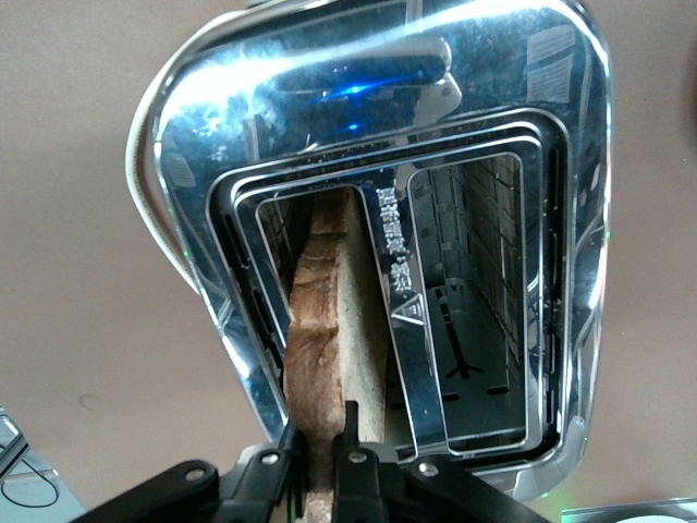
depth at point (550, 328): 6.5 in
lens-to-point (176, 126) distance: 5.0 in
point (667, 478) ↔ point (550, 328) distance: 19.1 in
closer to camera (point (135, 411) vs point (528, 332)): Point (528, 332)
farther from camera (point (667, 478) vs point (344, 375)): Point (667, 478)
